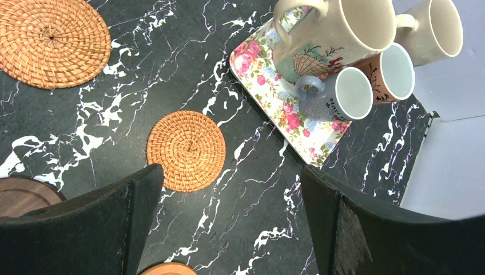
> Reading the image from its left edge, does the blue-handled cup at (336, 100) come later than the big beige cup at (430, 28)?
No.
> If you traced a finger across the picture starting from its left side, would it hit the blue-handled cup at (336, 100) after the big beige cup at (430, 28)?
No.
> Suppose the wrist-camera picture is spun 180 degrees. Of the blue-handled cup at (336, 100) or the big beige cup at (430, 28), which ends up closer to the image's bottom?
The big beige cup.
